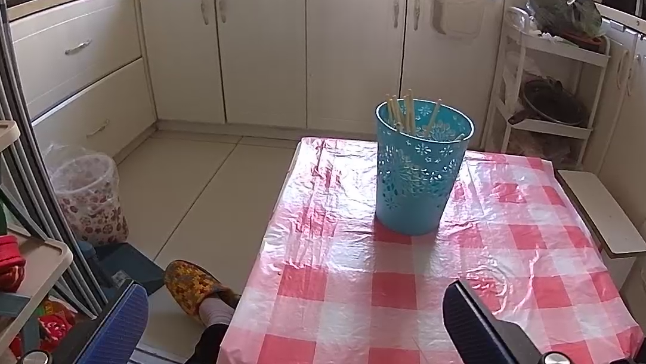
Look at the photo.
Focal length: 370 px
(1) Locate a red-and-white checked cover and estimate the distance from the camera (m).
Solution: [422, 305], 0.397 metres
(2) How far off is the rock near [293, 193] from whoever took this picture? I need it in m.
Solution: Not found
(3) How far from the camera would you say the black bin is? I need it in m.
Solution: Not visible
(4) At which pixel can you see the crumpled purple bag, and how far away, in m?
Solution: Not found
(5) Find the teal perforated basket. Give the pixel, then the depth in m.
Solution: [422, 167], 0.429 metres
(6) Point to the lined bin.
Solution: [87, 198]
